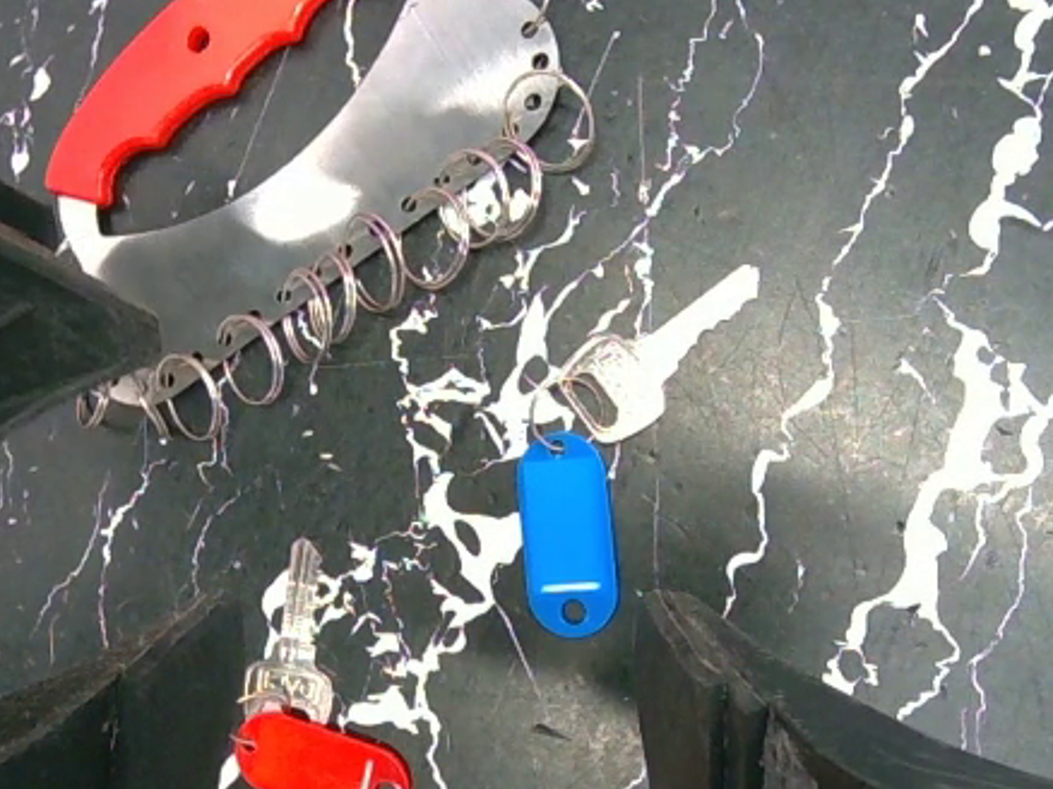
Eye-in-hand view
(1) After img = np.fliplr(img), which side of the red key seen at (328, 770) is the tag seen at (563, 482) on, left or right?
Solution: left
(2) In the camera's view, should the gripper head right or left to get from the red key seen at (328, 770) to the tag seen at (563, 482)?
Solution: right
